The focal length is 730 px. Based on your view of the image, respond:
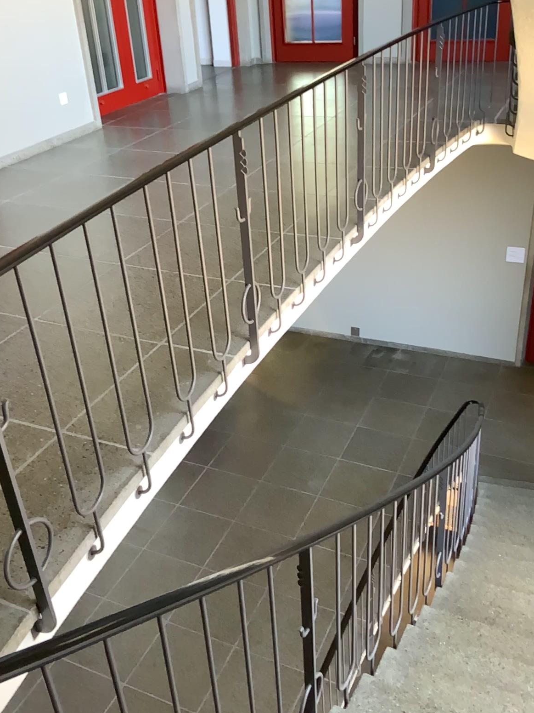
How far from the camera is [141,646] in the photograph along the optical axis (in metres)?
1.70

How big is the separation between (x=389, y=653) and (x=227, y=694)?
1533 mm

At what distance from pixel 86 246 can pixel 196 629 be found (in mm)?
1093

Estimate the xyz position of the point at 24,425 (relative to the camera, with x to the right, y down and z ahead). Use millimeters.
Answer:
(-806, 229, 2436)

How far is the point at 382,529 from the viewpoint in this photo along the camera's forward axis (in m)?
3.11

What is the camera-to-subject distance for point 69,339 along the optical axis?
6.14 ft

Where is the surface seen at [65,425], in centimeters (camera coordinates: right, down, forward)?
(-68, 23, 247)

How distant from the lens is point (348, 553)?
265 cm

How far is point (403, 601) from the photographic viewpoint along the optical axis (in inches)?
140

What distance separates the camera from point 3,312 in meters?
3.21

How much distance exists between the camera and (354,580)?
2776mm

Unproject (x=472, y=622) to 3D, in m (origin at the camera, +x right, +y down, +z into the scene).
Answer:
(1.06, 1.37, 3.86)

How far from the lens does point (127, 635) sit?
5.51ft

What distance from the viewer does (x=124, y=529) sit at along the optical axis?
95.2 inches
